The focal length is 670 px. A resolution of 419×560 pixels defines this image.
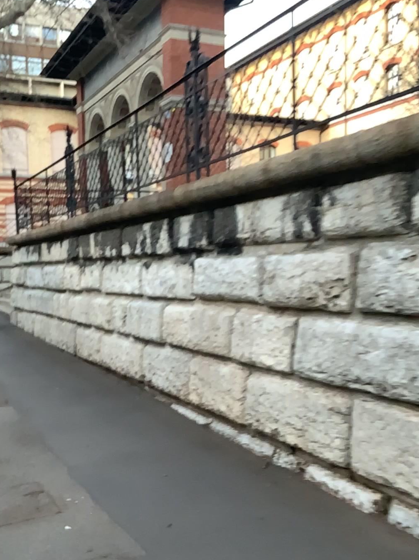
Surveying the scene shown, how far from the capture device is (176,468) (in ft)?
14.5

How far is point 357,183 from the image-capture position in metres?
4.02

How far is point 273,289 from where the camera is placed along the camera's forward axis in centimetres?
470

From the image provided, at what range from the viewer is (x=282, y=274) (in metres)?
4.62

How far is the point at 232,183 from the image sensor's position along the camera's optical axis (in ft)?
16.3

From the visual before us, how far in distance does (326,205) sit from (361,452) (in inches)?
60.4

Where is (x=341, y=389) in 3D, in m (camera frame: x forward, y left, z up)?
(3.95, -0.79, -0.65)

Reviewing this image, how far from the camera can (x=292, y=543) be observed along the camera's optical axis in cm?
322

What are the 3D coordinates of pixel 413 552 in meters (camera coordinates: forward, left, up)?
(3.11, -0.97, -1.29)

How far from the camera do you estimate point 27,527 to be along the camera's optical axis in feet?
11.0

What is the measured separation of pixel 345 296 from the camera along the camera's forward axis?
404cm

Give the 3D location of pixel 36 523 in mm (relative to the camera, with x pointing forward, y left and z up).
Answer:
(3400, 905, -1275)

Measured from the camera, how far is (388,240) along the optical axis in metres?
3.74
